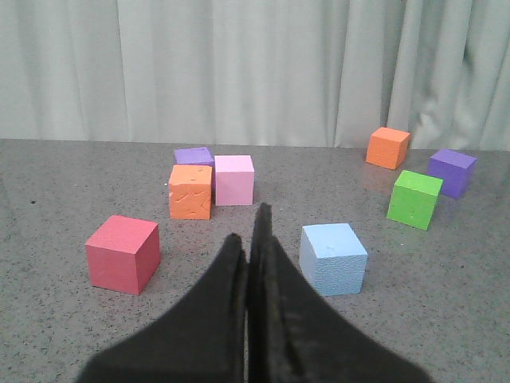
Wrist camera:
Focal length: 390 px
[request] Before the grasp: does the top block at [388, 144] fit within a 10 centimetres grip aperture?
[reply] yes
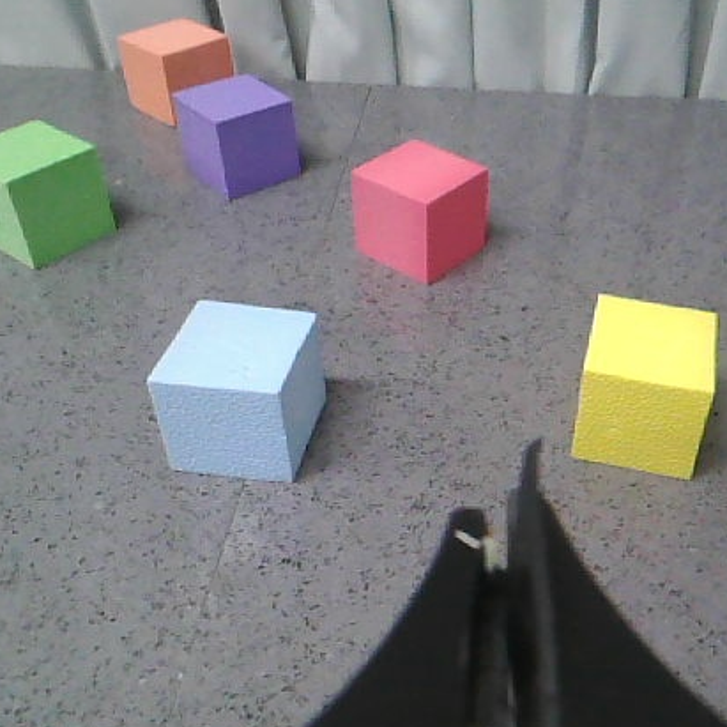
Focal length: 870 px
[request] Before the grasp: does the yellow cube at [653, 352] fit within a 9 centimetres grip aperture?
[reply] yes
